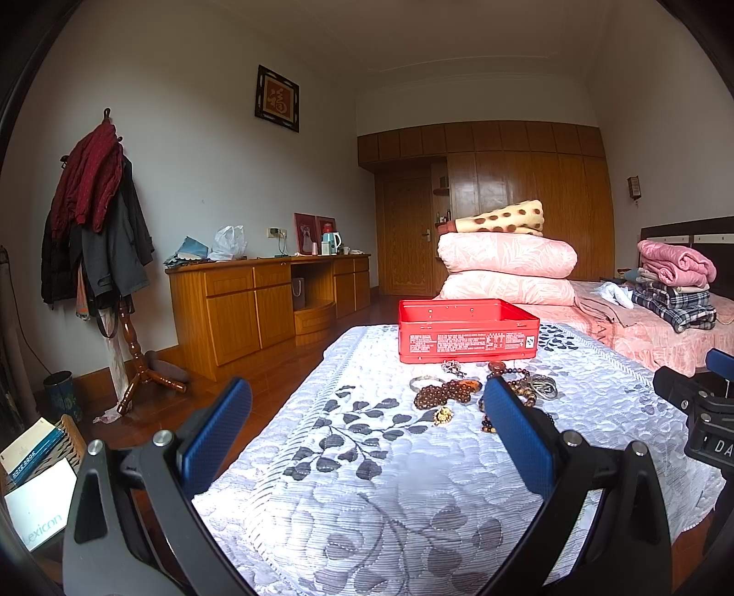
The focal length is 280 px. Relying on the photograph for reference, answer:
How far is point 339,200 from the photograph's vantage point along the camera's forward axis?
11.668ft

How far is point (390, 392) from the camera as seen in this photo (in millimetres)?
356

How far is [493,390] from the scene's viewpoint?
101mm

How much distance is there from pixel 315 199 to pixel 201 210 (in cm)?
154.1

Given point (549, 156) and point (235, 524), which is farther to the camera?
point (549, 156)

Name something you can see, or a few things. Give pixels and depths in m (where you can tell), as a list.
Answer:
- white quilted table cover (367, 458): 0.224 m
- coat stand (130, 341): 1.060 m
- wooden cabinet (261, 301): 1.803 m
- dark brown bead bracelet (443, 394)
- open red tin box (468, 330): 0.431 m

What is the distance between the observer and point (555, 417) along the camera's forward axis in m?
0.250

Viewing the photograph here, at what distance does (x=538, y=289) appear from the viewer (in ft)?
3.559

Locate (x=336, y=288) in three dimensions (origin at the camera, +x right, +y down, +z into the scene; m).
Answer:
(-0.310, -0.125, 2.687)

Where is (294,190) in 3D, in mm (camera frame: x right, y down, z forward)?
(-785, -1165, 2739)

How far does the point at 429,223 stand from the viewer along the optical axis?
4.143 metres

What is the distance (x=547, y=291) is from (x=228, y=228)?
1842 mm

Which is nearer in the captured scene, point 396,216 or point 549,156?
point 549,156

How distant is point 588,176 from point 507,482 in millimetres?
4145

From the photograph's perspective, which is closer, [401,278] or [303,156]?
[303,156]

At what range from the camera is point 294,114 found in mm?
2561

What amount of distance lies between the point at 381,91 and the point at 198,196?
350.2 centimetres

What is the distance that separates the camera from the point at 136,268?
102.9 cm
